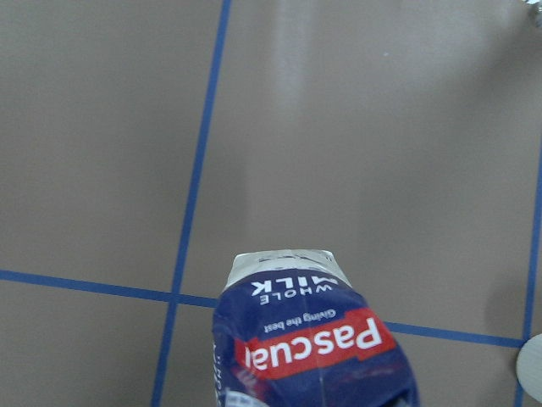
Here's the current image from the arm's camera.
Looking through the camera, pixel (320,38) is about 43.6 cm away.
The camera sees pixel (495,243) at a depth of 44.5 cm.
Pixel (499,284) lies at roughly 44.4 cm from the camera.
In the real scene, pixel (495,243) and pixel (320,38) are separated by 30.3 cm, point to point.
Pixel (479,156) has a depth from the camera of 44.5 cm.
